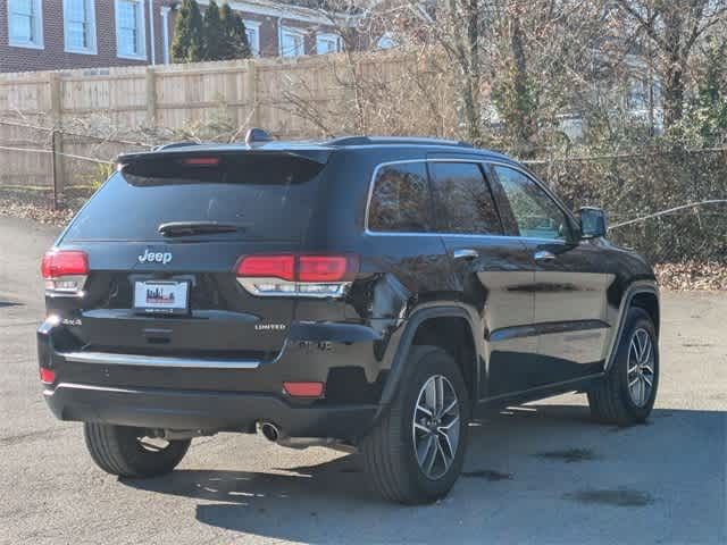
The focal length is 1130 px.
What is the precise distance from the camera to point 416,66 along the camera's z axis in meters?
17.7

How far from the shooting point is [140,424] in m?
5.59

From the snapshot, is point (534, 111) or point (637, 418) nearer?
point (637, 418)

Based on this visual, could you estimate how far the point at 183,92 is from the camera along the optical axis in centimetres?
2214

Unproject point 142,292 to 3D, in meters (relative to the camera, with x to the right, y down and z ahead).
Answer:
(-1.09, 0.10, 5.62)

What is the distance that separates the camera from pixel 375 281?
551 cm

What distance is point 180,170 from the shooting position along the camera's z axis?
5.95 metres

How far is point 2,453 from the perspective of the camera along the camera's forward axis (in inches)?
279

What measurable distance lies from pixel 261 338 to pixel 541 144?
1231cm

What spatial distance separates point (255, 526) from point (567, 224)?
3.13 m

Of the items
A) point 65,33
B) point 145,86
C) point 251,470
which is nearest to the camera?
point 251,470

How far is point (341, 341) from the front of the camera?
534 cm

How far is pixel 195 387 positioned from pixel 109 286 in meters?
0.73

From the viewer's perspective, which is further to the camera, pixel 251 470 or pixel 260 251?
pixel 251 470

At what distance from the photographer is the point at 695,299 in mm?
14719

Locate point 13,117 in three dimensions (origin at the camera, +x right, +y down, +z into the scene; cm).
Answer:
(-714, -316, 2311)

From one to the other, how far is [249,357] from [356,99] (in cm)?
1339

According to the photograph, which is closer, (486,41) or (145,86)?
(486,41)

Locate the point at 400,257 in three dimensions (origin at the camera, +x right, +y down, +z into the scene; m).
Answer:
(0.19, -0.08, 5.73)

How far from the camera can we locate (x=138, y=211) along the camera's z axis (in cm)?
590

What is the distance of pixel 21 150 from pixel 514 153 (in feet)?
35.2

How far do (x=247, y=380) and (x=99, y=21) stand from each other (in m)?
30.6

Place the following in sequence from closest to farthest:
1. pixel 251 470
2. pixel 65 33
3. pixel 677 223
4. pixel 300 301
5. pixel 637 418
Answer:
pixel 300 301 → pixel 251 470 → pixel 637 418 → pixel 677 223 → pixel 65 33
